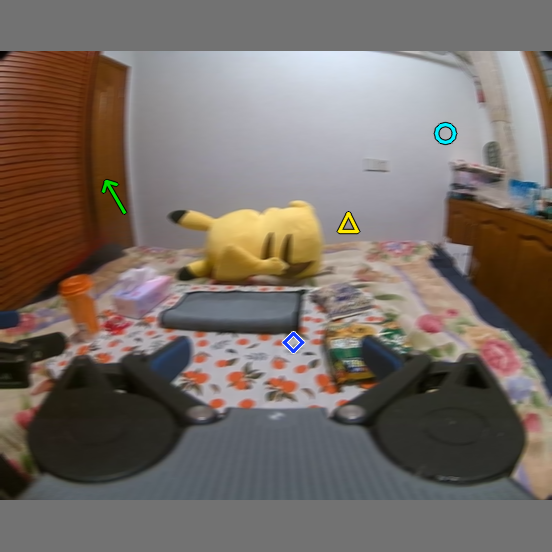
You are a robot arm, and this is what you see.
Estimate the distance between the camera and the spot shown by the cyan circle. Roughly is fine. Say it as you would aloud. Fifty-five inches
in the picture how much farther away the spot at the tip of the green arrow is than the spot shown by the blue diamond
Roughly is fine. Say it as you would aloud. Forty-three inches
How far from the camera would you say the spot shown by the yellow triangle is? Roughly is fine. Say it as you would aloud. Sixty-nine inches
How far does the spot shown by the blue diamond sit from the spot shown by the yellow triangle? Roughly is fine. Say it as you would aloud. Fifty-eight inches
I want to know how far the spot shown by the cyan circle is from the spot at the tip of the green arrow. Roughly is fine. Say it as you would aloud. One hundred three inches
